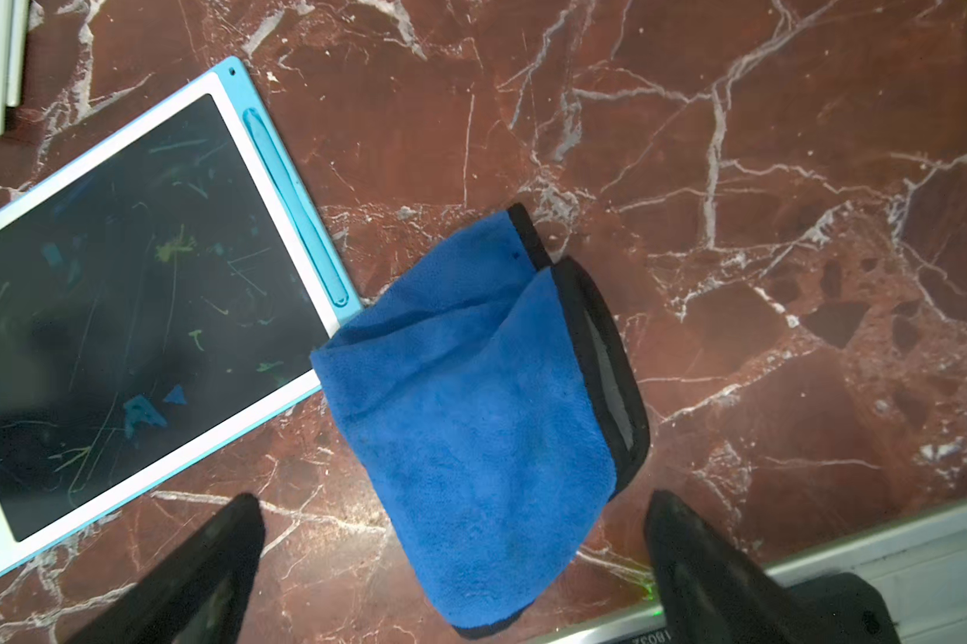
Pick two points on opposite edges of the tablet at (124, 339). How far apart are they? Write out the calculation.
True span ≈ 19.3 cm
Opposite edges: (35, 186), (195, 460)
Apparent span = √((195 − 35)² + (460 − 186)²) = 317 px
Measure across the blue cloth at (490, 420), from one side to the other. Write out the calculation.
True span ≈ 11.8 cm
Opposite edges: (373, 484), (582, 372)
Apparent span = √((582 − 373)² + (484 − 372)²) = 237 px
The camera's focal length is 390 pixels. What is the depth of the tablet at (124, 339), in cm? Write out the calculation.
Depth = focal length × true span / apparent span = 390 × 19.3 / 317 = 23.7 cm
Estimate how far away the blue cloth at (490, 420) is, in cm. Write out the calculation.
Depth = focal length × true span / apparent span = 390 × 11.8 / 237 = 19.4 cm
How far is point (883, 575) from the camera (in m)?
0.202
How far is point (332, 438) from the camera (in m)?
0.231
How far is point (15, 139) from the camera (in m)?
0.254
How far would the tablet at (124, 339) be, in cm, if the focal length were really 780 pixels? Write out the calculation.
Depth = focal length × true span / apparent span = 780 × 19.3 / 317 = 47.5 cm
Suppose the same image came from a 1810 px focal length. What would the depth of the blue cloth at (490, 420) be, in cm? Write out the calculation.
Depth = focal length × true span / apparent span = 1810 × 11.8 / 237 = 90.1 cm
